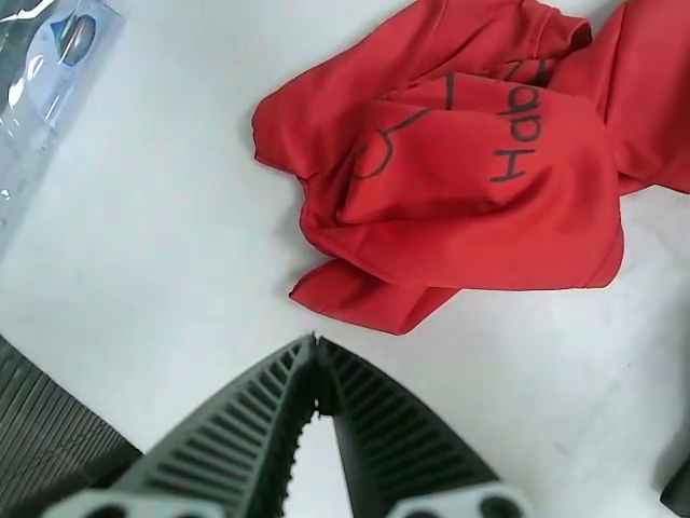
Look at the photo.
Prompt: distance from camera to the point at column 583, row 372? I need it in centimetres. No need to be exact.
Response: 25 cm

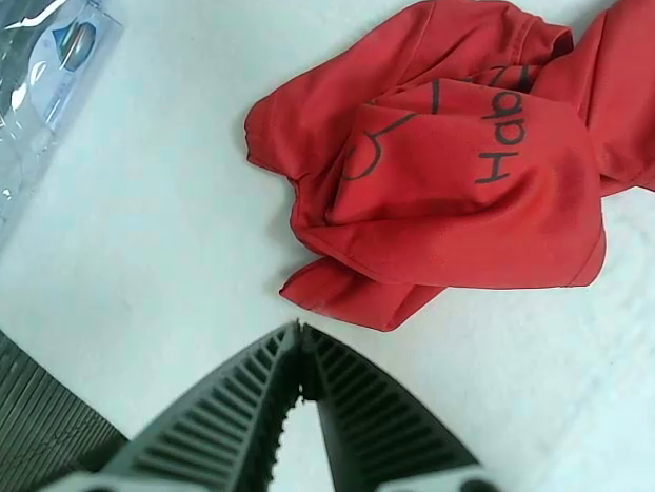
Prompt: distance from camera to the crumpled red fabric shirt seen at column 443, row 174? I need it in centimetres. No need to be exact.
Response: 22 cm

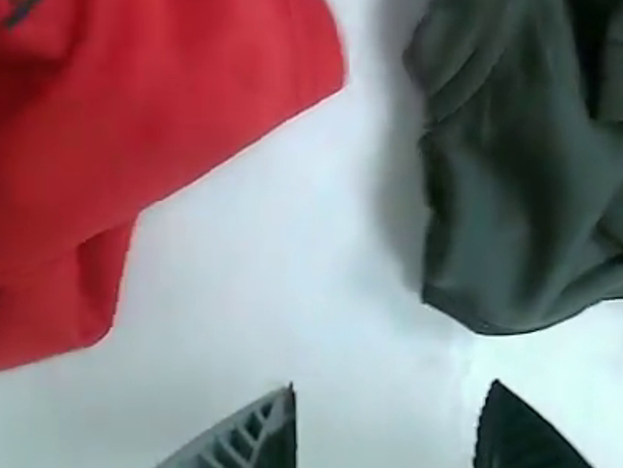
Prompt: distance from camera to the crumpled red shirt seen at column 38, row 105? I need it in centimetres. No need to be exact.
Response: 18 cm

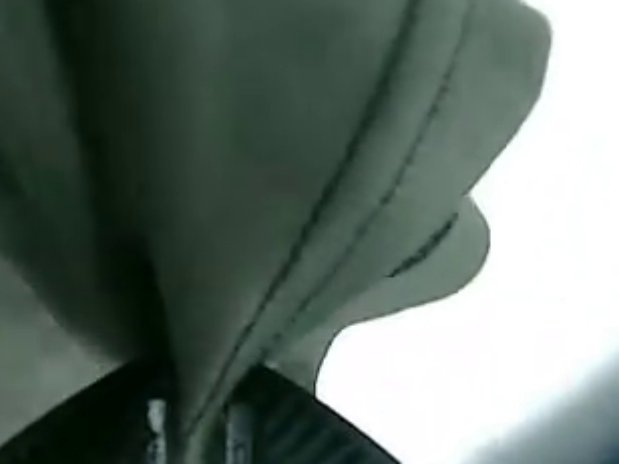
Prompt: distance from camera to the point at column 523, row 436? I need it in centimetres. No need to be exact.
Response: 18 cm

